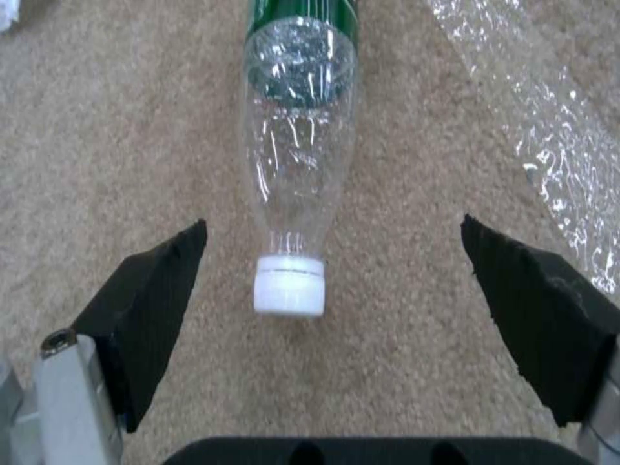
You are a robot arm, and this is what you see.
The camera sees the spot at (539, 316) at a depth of 3 in.
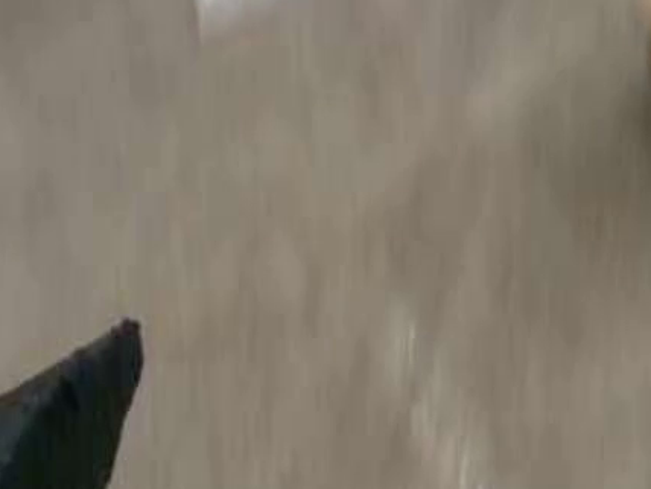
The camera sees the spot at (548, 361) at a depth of 20 in.
